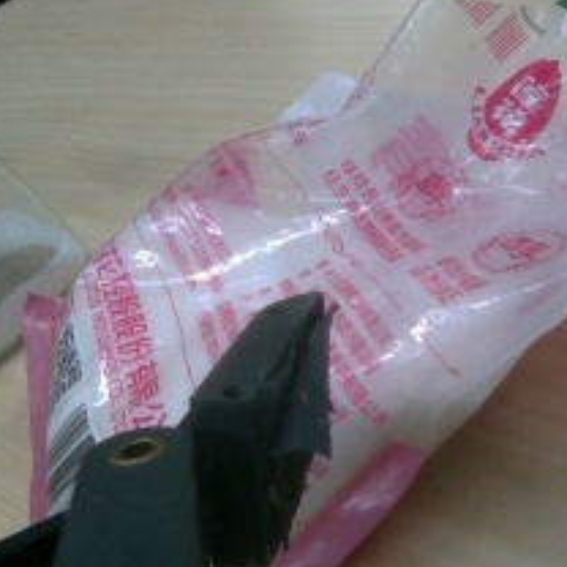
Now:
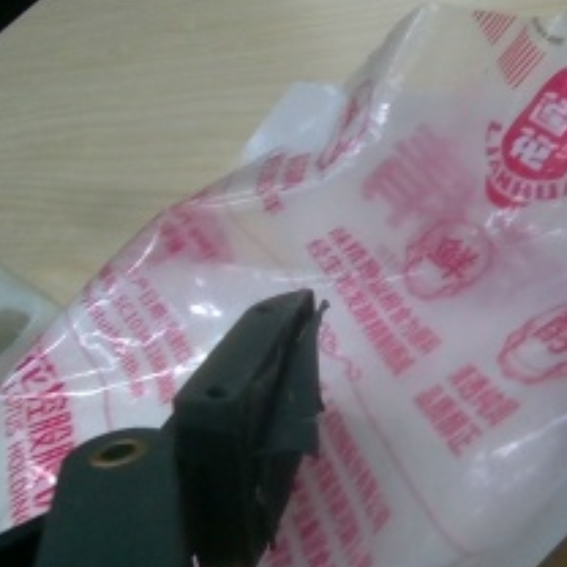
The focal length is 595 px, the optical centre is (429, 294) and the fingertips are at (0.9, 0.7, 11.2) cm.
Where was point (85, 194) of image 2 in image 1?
[102, 155]
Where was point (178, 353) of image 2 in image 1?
[220, 254]
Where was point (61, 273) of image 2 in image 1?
[84, 217]
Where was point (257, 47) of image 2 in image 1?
[270, 44]
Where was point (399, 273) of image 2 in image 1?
[393, 200]
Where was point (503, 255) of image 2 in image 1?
[477, 193]
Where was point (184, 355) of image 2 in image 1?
[224, 255]
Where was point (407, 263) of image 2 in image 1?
[400, 191]
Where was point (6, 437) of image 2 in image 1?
[90, 308]
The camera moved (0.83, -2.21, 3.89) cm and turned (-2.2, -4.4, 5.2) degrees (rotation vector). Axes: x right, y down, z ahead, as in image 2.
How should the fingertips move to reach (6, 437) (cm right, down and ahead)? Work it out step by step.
Match in image 1: (90, 308)
Lens distortion: small
Corrected for the turn = (90, 308) rotated by (2.2, 4.4, -5.2) degrees = (150, 312)
Shift in x = 150 - 6 = 144 px
Pixels from centre = 150 - 429 = -279 px
Depth = (focal length * move right - pixels from centre * move ahead) / shift = (595 * 0.83 - (-279) * 3.89) / 144 = (493.85 - (-1085.31)) / 144 = 1579.16 / 144 = 11.0 cm
Right of the camera = (x - centre x) * depth / focal length = (6 - 429) * 11.0 / 595 = -7.8 cm
Down from the camera = (y - centre y) * depth / focal length = (437 - 294) * 11.0 / 595 = 2.6 cm
From the fingertips = (right, down, depth) - fingertips = (-7.8, 2.6, 11.0) - (0.9, 0.7, 11.2) = (-8.7, 1.9, -0.2) cm
Between the fingers? no
